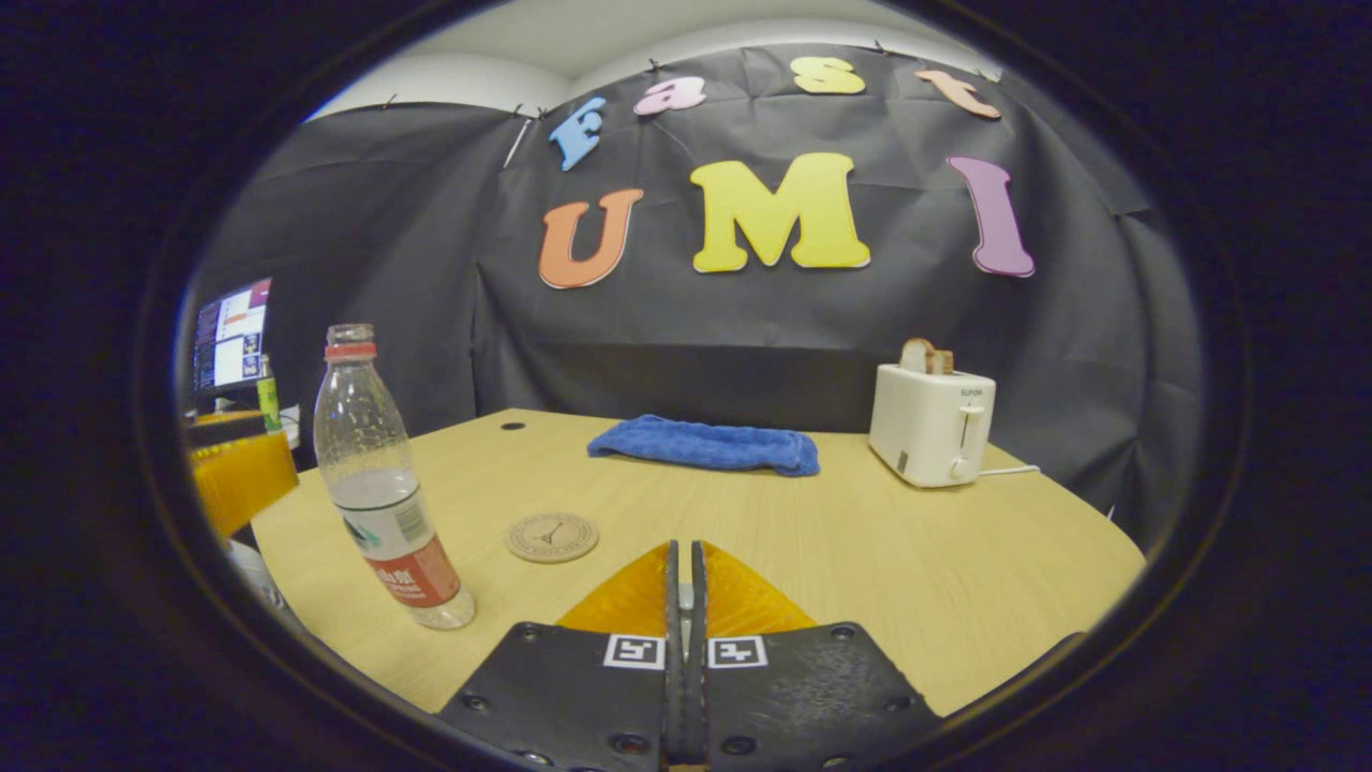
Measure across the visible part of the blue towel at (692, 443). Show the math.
Actual size ≈ 36.3 cm
Edge pixels: (603, 434), (817, 457)
Size in the image = √((817 - 603)² + (457 - 434)²) = 215 px
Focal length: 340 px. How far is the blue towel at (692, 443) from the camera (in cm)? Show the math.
Depth = focal length · actual size / size in the image = 340 · 36.3 / 215 = 57.4 cm
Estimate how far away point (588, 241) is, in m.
0.798
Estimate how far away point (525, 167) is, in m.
0.853
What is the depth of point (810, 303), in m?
0.614
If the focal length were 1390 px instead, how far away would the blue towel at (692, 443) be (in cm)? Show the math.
Depth = focal length · actual size / size in the image = 1390 · 36.3 / 215 = 234.7 cm
